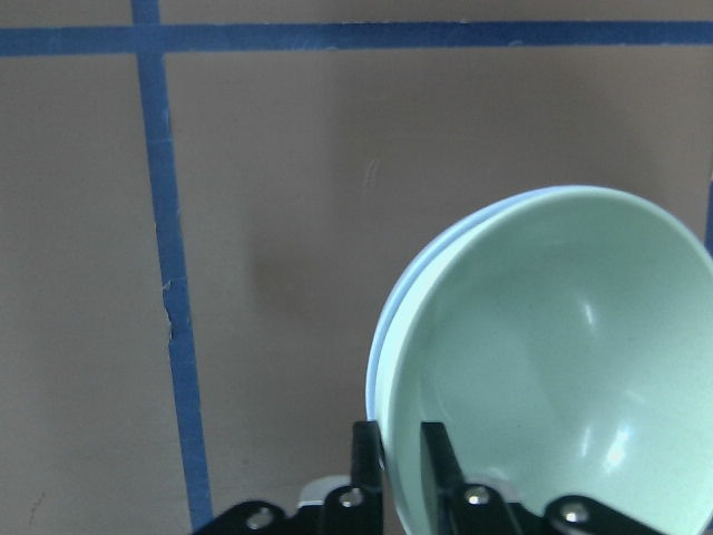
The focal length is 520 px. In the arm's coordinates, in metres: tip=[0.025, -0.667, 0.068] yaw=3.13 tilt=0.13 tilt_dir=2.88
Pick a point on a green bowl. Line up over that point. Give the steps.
Green bowl: pixel (553, 337)
Going straight down, the gripper lands at: (399, 454)
Error right in the picture ≈ 0.077 m
Error up in the picture ≈ 0.018 m
Picture right, in the arm's axes = (cos(yaw), sin(yaw)) = (cos(3.13), sin(3.13)) = (-1.000, 0.012)
Picture up, in the arm's axes = (-sin(yaw), cos(yaw)) = (-0.012, -1.000)
Move = error right × picture right + error up × picture up = 0.077 × (-1.000, 0.012) + 0.018 × (-0.012, -1.000) = (-0.077, -0.017) m
Target = tip + move = (0.025, -0.667) + (-0.077, -0.017) = (-0.052, -0.684) m
Length of the move = √((-0.077)² + (-0.017)²) = 0.079 m
Lined up before moving (within 0.02 m)? 0.079 ≥ 0.02, so no
